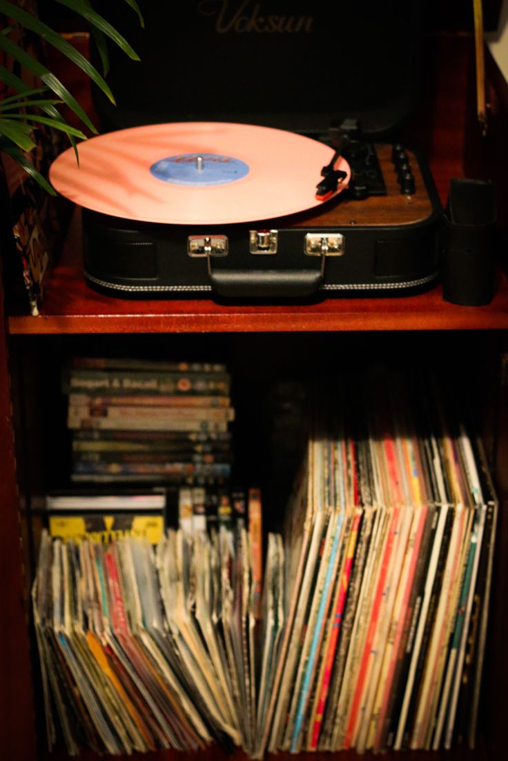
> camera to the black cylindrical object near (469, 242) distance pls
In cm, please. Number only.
147.4
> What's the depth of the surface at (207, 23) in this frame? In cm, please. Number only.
169.9
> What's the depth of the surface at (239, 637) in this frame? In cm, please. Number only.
167.8
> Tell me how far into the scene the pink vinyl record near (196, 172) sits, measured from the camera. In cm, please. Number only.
152.4
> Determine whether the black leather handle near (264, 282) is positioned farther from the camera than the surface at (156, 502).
Nope
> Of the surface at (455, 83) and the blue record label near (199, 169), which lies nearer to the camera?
blue record label near (199, 169)
